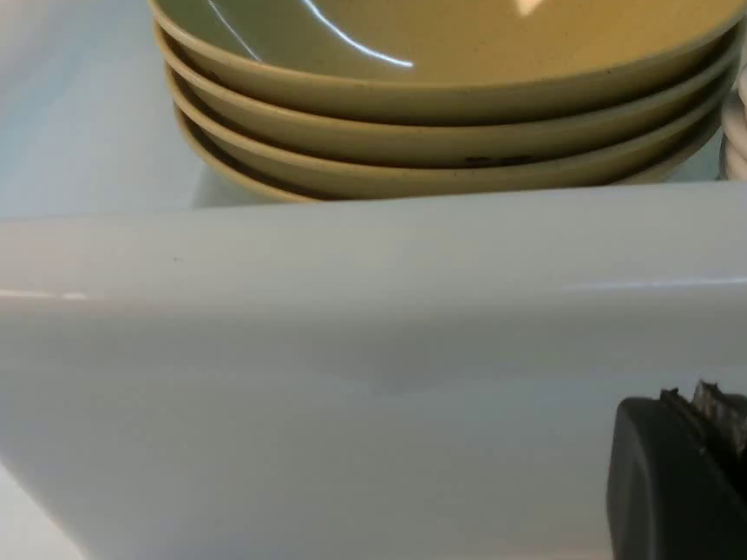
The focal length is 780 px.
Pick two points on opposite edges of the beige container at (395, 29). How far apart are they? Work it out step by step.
True size ~ 17.1 cm
Opposite edges: (165, 29), (727, 29)
Size in pixels = 727 - 165 = 562 px
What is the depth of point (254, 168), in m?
0.258
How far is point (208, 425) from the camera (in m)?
0.187
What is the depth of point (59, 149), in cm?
27.3
